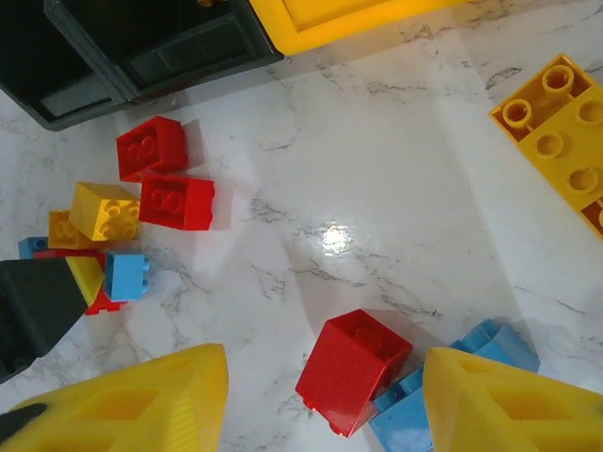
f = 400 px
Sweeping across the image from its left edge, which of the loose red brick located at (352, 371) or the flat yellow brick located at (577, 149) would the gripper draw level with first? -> the loose red brick
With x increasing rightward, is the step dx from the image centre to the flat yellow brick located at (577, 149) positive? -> yes
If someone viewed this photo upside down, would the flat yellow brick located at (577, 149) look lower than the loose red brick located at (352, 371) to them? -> yes
